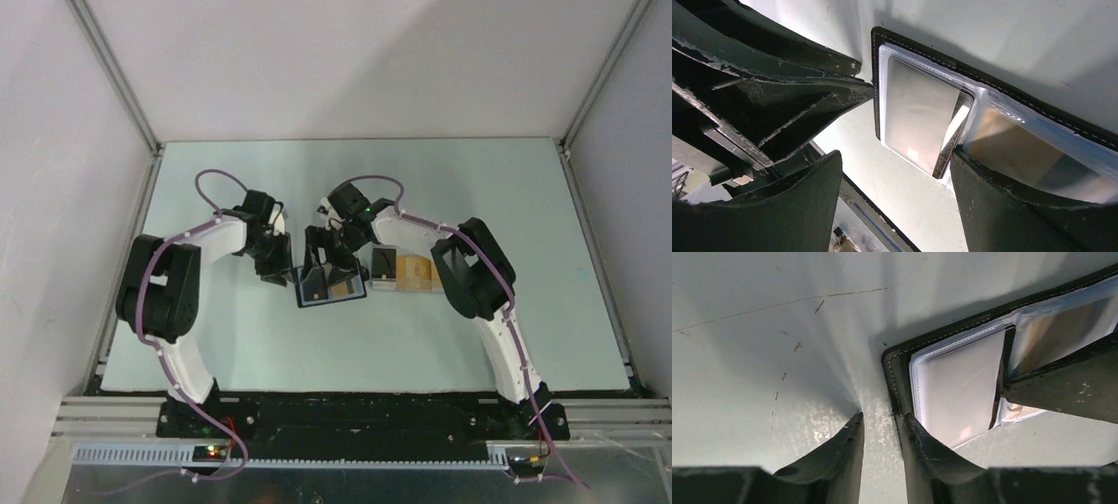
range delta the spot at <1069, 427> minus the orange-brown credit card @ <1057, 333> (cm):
12
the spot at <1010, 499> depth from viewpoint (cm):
3
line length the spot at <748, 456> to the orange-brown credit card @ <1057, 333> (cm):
18
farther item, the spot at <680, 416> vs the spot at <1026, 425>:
spot at <1026, 425>
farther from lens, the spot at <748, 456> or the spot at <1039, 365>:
spot at <1039, 365>
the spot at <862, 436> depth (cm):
14
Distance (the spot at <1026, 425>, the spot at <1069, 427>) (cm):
7
